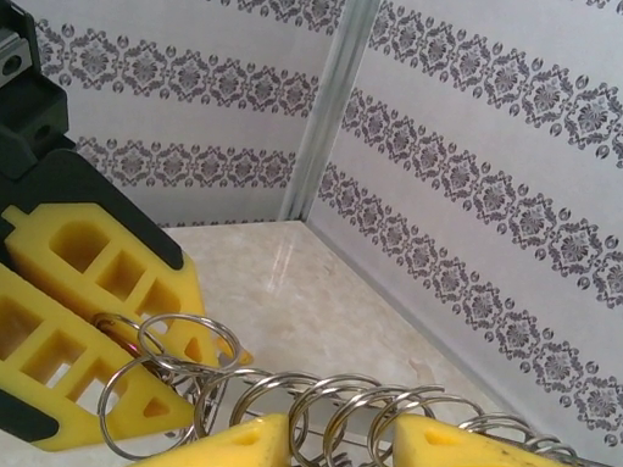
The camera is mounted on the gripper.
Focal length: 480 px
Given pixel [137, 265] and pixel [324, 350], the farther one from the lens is pixel [324, 350].
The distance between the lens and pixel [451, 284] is sixty-six centimetres.
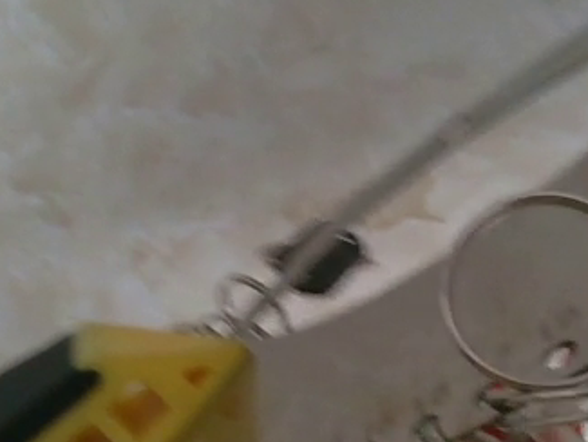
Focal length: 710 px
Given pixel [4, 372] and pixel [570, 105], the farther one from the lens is pixel [570, 105].
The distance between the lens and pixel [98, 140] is forty centimetres.
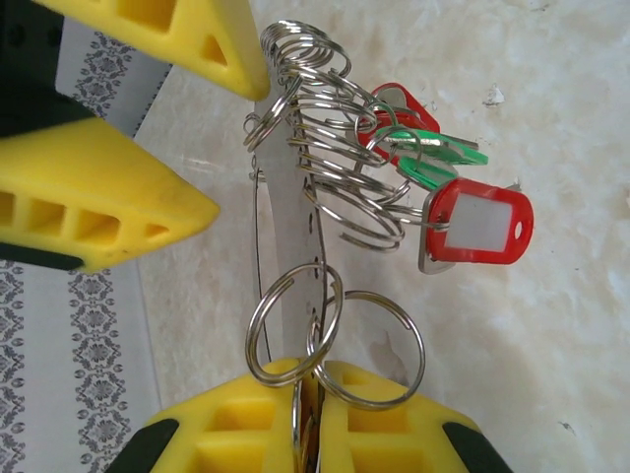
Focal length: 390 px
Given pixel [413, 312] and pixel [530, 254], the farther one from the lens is pixel [413, 312].
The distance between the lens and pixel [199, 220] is eleven centimetres.
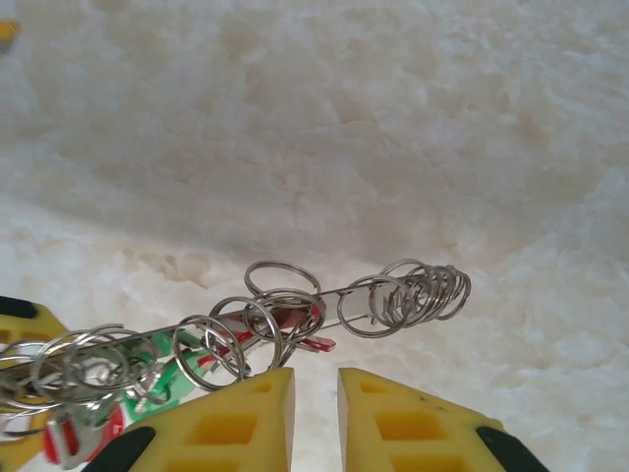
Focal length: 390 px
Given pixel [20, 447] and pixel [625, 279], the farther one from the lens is pixel [625, 279].
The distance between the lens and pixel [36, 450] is thirteen centimetres.
